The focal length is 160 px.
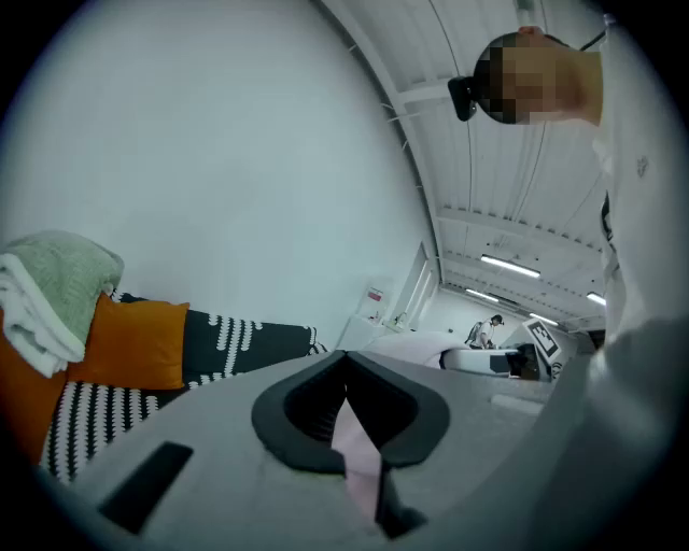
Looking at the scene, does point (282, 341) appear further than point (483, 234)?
No

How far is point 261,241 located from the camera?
811 millimetres

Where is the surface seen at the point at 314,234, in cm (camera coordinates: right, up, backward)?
(-20.6, 26.8, -106.5)

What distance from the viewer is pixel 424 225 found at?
2788 millimetres

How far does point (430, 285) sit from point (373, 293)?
13.782ft

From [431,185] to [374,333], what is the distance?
212.2 centimetres

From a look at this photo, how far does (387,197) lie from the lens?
1598mm

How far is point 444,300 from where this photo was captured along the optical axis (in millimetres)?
5847

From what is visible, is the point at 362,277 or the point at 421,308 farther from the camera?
the point at 421,308

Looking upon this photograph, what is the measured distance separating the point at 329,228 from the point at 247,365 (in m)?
1.05

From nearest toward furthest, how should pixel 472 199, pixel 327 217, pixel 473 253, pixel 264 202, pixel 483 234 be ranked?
1. pixel 264 202
2. pixel 327 217
3. pixel 472 199
4. pixel 483 234
5. pixel 473 253

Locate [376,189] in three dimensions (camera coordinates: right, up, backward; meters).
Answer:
(0.294, 0.801, -1.433)

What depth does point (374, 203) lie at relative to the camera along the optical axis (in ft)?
4.79

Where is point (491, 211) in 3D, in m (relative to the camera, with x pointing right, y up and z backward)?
(2.243, 0.960, -1.904)

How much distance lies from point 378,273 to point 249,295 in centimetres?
141.5

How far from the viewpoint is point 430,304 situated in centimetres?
583.3

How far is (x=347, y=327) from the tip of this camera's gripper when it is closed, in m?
1.63

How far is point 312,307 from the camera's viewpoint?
1.24 m

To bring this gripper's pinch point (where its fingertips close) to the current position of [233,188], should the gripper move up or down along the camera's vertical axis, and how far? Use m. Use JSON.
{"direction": "up", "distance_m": 0.452}

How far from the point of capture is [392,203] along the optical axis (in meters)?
1.71

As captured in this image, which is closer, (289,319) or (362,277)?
(289,319)

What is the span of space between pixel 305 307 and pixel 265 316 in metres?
0.31

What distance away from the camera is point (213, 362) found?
0.64 metres

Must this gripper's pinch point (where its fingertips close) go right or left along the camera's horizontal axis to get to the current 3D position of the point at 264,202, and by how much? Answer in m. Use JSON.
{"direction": "left", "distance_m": 0.432}

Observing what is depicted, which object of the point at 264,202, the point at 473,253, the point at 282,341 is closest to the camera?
the point at 264,202

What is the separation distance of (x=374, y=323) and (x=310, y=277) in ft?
2.61

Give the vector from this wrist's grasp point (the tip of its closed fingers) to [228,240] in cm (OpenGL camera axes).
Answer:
(-57.4, 21.5, -57.1)
